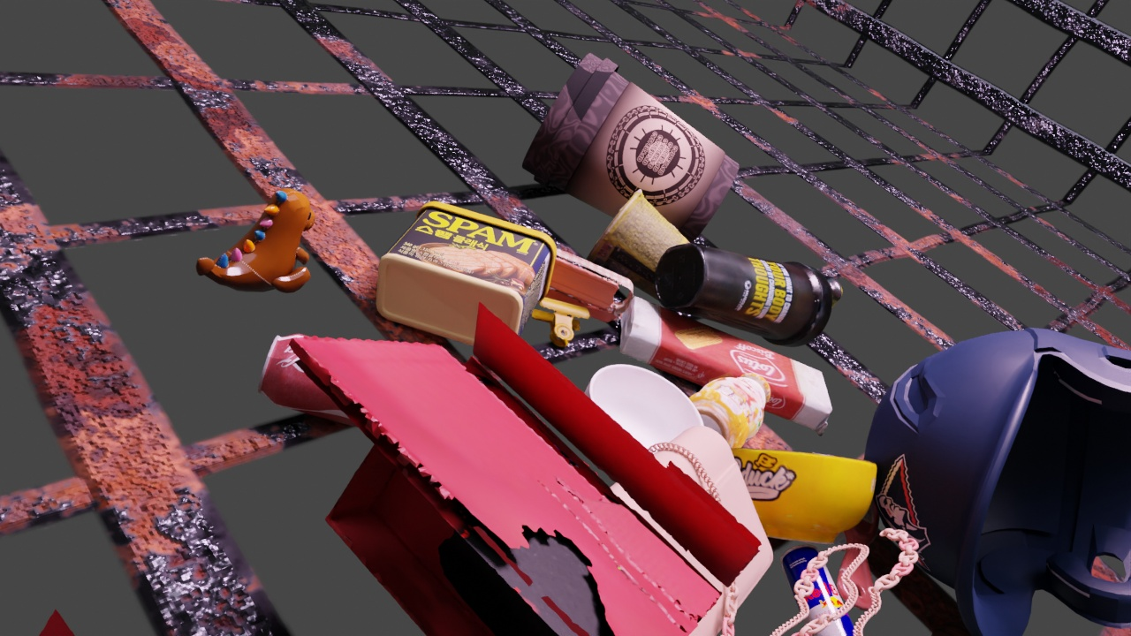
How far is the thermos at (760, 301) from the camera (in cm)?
86.6
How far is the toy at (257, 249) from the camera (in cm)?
64.5
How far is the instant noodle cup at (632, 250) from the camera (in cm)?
90.3
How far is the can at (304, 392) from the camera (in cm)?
58.6
